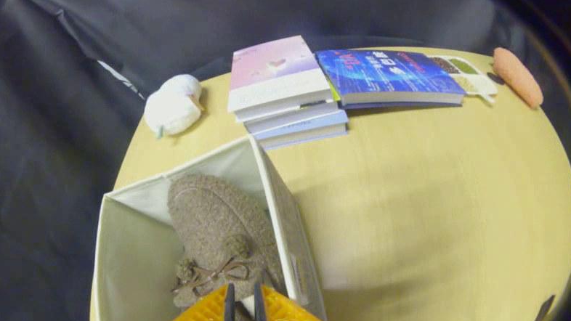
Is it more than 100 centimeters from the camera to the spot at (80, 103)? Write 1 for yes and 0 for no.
0
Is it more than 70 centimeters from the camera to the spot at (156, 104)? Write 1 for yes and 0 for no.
0
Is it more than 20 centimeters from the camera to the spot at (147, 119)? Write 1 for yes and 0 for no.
1
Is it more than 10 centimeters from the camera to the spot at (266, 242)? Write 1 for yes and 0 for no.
1
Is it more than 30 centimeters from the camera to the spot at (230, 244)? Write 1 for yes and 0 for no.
0
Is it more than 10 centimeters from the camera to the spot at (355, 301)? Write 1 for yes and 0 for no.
1
